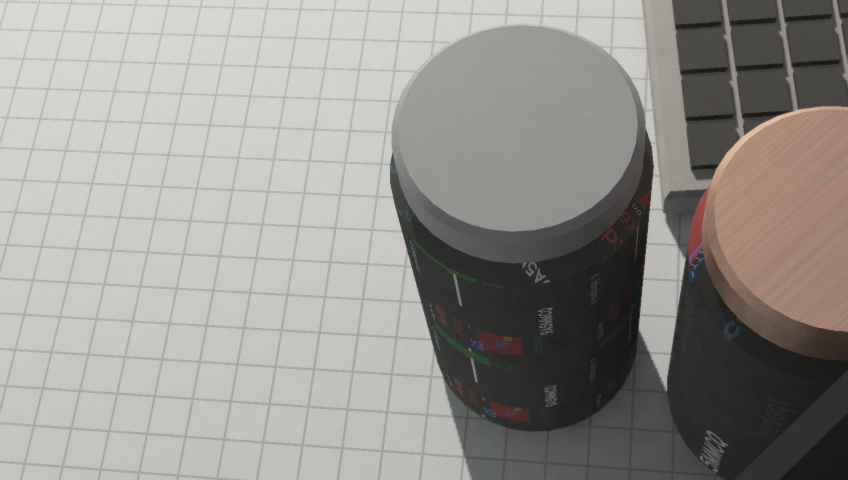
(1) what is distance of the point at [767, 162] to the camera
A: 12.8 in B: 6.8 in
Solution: A
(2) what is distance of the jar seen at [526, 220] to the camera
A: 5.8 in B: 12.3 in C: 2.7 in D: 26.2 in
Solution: B
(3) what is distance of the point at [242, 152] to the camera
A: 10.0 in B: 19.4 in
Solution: B
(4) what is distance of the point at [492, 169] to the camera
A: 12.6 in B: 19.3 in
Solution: A
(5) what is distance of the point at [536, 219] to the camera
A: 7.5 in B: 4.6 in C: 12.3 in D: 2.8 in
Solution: C
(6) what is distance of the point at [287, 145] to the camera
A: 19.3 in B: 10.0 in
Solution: A
